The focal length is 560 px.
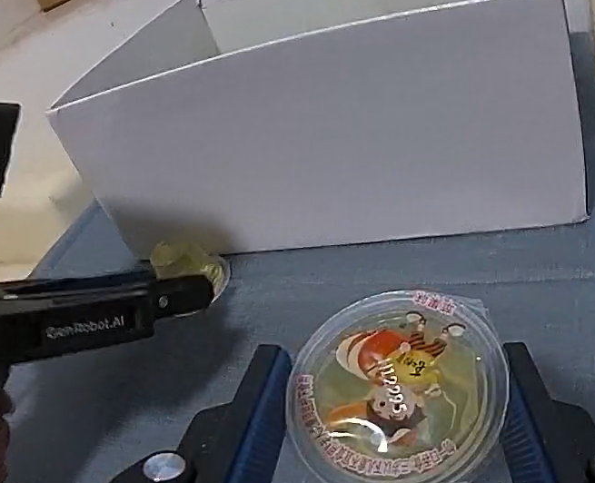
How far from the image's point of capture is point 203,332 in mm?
292

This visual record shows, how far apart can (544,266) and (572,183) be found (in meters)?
0.041

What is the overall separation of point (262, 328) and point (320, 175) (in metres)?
0.081

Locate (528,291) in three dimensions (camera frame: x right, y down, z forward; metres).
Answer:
(0.100, 0.023, 0.229)

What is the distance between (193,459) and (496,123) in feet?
0.630

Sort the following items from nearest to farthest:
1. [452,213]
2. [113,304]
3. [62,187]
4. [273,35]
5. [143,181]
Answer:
[113,304] < [452,213] < [143,181] < [273,35] < [62,187]

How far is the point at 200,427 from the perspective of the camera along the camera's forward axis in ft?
0.310

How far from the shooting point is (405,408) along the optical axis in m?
0.102

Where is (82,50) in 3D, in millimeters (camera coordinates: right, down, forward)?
(-322, -270, 739)

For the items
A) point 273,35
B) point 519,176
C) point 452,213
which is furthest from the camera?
point 273,35

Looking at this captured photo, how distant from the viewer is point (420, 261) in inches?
10.66

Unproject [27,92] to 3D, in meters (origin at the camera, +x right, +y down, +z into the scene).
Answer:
(-0.468, -0.243, 0.851)

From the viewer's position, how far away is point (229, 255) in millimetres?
334

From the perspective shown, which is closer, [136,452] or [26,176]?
[136,452]

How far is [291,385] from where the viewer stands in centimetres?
11.4

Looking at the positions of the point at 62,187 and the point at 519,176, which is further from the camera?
the point at 62,187

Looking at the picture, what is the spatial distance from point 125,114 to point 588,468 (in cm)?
26.7

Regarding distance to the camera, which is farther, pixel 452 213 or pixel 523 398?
pixel 452 213

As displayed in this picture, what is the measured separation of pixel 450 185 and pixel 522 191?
0.034m

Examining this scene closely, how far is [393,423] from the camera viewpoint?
0.335ft

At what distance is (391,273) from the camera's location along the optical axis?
0.272 meters

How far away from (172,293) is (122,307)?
47 millimetres

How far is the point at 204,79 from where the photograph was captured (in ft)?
0.821
